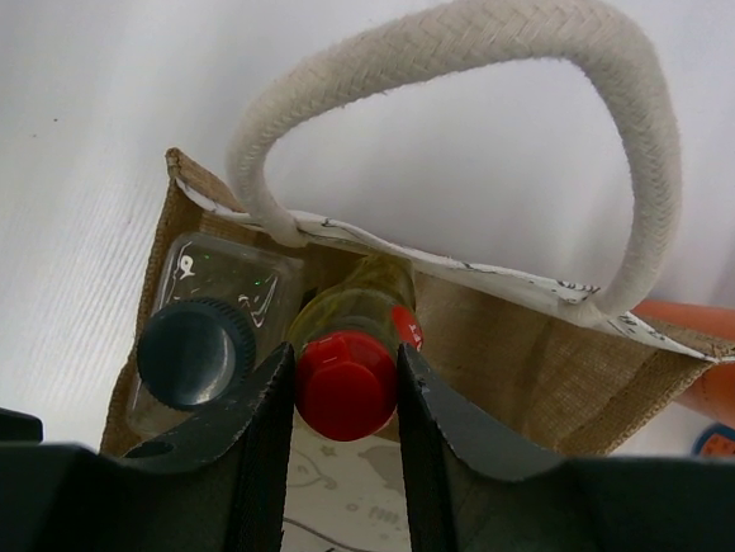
Prompt: Tell me the distance from the camera to point (445,437).
A) 5 centimeters
B) 8 centimeters
Response: B

Prompt: Quick one: depth of point (4,328)?
A) 22 centimeters
B) 33 centimeters
Response: B

Prompt: I want to know how far point (66,104) is from the camera.
A) 53 centimeters
B) 33 centimeters
Response: B

Prompt: Work out whether point (575,239) or point (731,366) is the more distant one.
A) point (731,366)
B) point (575,239)
Response: B

Prompt: What distance separates point (230,401) from the camera?
A) 5 centimeters
B) 21 centimeters
C) 2 centimeters
D) 10 centimeters
Response: D

Prompt: Now find how far point (213,305) is from point (230,401). Round it.
Response: 6 centimeters.

Prompt: Give me the range from the camera to point (213,305).
A) 8 centimeters
B) 15 centimeters
Response: B

